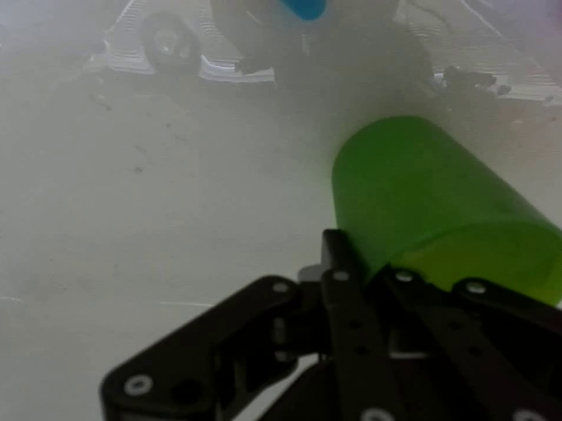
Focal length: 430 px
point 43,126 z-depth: 0.190m
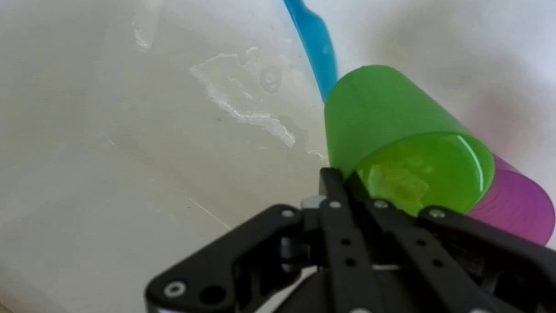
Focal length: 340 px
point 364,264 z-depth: 0.088m
